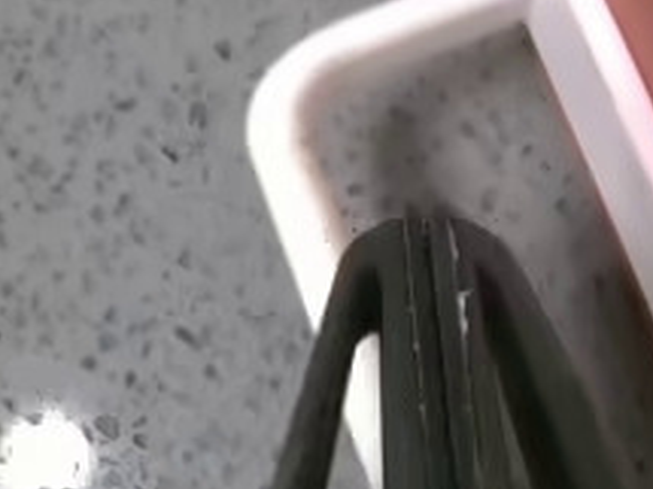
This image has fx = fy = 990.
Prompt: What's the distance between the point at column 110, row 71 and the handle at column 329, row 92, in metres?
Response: Roughly 0.071 metres

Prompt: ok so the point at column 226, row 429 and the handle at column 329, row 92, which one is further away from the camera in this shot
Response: The point at column 226, row 429

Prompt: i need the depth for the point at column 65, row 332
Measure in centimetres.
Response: Roughly 20.0 centimetres

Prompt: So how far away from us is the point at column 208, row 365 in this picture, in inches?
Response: Roughly 7.7 inches

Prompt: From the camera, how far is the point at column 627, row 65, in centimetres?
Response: Roughly 13.4 centimetres

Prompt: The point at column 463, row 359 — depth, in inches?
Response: Roughly 3.8 inches

